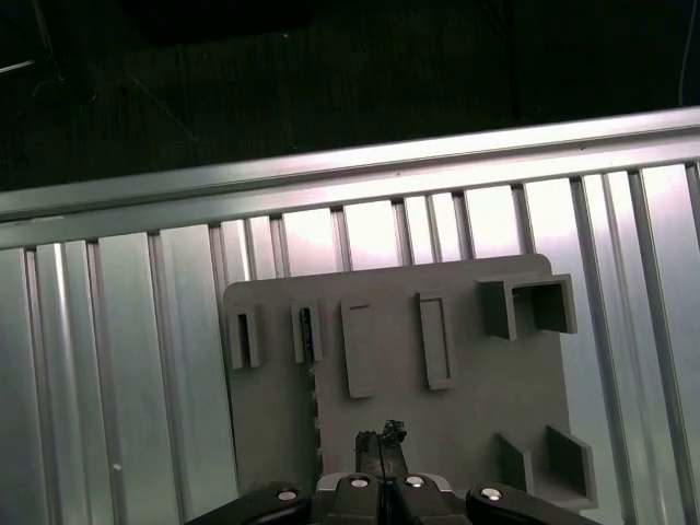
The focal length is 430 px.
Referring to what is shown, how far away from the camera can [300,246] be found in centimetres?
27.7

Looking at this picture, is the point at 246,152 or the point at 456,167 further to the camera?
the point at 246,152

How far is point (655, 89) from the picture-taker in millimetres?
1106

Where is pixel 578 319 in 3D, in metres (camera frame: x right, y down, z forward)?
(0.147, 0.034, 0.278)

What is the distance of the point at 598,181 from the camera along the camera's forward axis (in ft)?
0.93

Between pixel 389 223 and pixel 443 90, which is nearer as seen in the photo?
pixel 389 223

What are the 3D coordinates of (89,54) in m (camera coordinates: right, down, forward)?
(-0.664, -0.542, 1.087)

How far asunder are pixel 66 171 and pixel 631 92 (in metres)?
1.46

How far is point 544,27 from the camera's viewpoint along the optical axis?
111.0 centimetres

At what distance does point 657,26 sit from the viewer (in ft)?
3.66

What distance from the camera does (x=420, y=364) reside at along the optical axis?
0.881ft

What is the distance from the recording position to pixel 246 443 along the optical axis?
265mm

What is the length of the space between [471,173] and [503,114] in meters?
0.93

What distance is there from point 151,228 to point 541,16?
1.22m

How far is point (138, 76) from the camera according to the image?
1.09 metres

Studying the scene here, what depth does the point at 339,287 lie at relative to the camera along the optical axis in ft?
0.89

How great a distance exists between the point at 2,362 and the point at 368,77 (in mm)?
1026

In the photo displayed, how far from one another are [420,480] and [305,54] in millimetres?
1162

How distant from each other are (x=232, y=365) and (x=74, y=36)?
4.002ft

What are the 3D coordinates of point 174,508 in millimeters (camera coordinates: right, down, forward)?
(-110, 150, 267)

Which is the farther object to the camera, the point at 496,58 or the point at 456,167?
the point at 496,58
